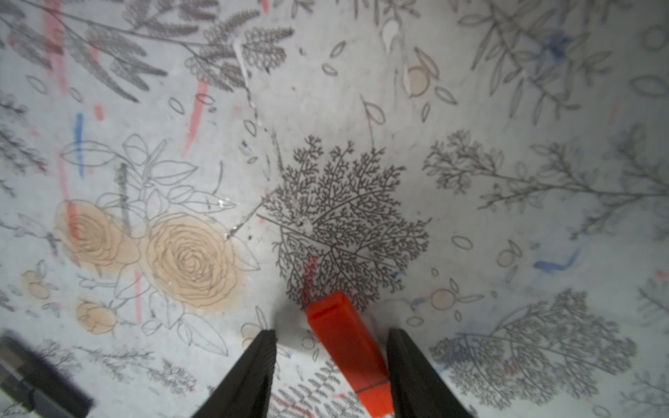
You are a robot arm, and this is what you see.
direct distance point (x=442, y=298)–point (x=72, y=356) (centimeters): 17.4
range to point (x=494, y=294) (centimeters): 8.8
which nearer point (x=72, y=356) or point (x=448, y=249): point (x=448, y=249)
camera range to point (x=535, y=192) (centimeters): 7.6
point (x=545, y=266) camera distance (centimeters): 8.3
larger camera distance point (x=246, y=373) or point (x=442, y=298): point (x=442, y=298)
